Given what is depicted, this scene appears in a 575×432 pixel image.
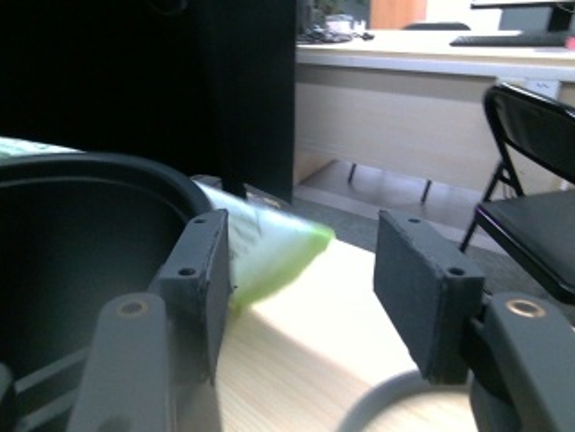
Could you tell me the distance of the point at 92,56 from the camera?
51.97 inches

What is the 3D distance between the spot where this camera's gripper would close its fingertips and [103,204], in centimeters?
17.8

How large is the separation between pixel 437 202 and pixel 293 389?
1.73 m

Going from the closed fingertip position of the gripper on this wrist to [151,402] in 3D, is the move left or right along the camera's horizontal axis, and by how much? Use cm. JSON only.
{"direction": "left", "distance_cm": 2.0}

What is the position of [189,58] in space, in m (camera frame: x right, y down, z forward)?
(-0.412, -0.661, 1.614)

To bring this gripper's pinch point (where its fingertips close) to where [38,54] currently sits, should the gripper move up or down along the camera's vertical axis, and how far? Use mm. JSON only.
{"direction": "up", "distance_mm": 511}

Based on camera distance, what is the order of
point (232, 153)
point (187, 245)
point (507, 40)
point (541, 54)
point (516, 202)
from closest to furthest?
point (187, 245) < point (516, 202) < point (541, 54) < point (507, 40) < point (232, 153)

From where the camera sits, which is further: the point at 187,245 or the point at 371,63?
the point at 371,63

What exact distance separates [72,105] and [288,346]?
127.0cm

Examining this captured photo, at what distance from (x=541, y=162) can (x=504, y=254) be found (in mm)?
797

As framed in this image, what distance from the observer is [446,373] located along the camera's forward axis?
3.13 inches

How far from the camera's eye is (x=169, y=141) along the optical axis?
5.624 feet

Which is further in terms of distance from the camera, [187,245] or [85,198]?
[85,198]

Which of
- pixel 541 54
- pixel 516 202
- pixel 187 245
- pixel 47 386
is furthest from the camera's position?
pixel 541 54

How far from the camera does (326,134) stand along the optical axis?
187.2 cm

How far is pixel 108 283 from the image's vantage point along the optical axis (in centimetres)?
25.9

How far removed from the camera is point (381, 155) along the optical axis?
1.74m

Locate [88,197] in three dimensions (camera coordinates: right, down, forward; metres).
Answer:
(-0.126, -0.012, 0.242)

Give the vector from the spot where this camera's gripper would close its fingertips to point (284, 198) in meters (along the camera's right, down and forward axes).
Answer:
(-0.017, -0.083, 1.641)

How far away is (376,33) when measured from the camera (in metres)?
1.97

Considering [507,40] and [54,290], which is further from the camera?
[507,40]

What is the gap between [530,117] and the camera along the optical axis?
0.86 m

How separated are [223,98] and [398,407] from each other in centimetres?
148.7

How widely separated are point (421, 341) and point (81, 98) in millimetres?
1526

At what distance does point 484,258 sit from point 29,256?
1640mm

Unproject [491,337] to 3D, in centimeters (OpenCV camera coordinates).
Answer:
(3.4, 2.0, 6.7)

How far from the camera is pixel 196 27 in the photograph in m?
1.53
